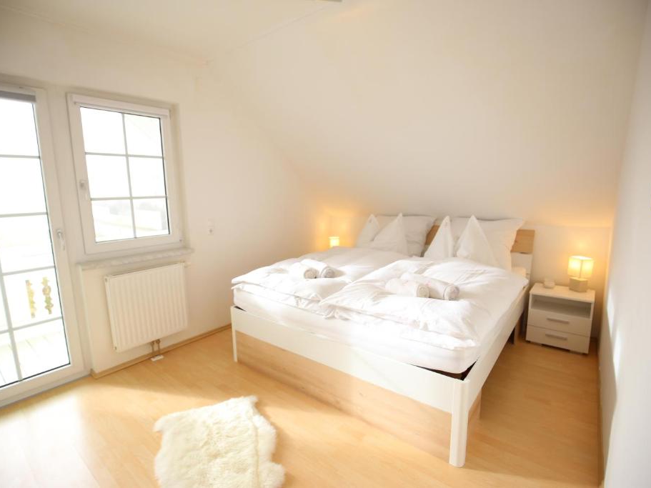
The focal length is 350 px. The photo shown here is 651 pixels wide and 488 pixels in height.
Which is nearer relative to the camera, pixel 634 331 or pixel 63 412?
pixel 634 331

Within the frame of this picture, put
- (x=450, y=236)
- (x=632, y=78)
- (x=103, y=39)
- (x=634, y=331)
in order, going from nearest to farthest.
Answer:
(x=634, y=331) < (x=632, y=78) < (x=103, y=39) < (x=450, y=236)

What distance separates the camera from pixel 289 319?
7.75ft

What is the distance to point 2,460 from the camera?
1.88 m

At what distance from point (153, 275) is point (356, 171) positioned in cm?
223

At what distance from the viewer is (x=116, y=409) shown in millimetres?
2295

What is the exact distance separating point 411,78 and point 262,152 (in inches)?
72.7

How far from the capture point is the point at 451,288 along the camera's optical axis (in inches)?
83.1

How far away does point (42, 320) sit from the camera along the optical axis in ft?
8.14

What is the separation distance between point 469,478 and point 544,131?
2301mm

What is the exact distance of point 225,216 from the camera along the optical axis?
3.48 metres

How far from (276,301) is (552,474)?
5.90ft

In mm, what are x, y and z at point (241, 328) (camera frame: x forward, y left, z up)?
(2702, 651, -656)

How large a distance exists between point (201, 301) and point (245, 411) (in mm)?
1458

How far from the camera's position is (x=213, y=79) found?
3.24 meters

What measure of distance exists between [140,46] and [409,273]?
8.87 ft

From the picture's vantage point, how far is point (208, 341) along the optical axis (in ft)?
10.7

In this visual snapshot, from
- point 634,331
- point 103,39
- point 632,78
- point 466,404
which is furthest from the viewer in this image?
point 103,39

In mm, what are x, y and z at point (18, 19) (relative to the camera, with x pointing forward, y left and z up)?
(2170, 1911, 1395)

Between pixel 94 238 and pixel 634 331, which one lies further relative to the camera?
pixel 94 238

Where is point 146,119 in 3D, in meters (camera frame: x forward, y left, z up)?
(2.91, 1.50, 1.04)

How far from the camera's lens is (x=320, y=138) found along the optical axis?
11.6 ft

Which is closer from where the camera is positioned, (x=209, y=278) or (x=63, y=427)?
(x=63, y=427)
